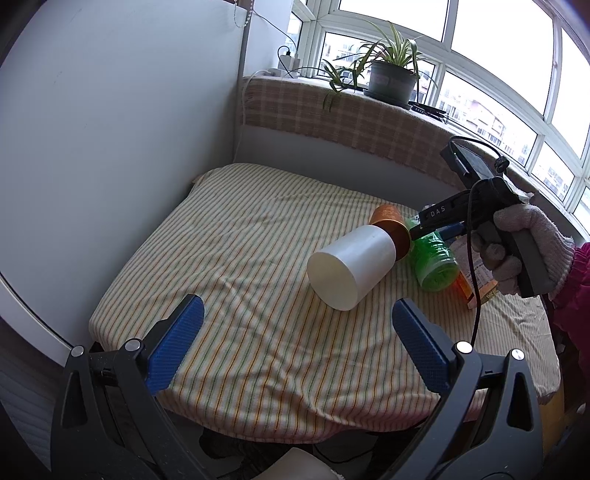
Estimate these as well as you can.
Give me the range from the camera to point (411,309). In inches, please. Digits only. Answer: 3.5
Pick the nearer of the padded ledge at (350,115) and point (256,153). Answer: padded ledge at (350,115)
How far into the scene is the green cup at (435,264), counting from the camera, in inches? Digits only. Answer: 10.0
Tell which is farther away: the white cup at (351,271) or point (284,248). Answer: point (284,248)
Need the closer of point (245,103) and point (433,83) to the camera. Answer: point (245,103)
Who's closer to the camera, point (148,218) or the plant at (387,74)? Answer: point (148,218)
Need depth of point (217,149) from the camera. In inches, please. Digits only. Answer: 20.1
